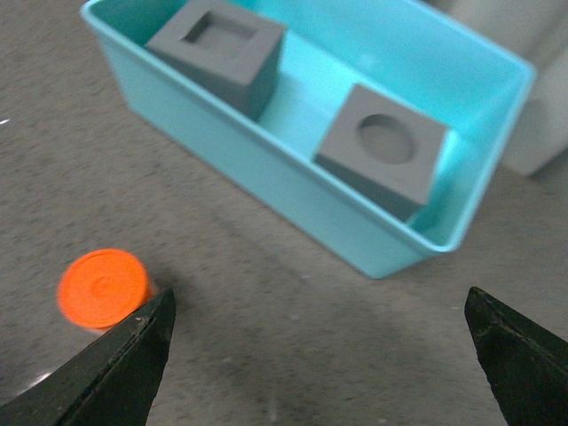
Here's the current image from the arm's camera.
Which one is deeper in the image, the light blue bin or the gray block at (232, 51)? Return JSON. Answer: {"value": "light blue bin"}
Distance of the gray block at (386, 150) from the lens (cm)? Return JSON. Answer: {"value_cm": 28.7}
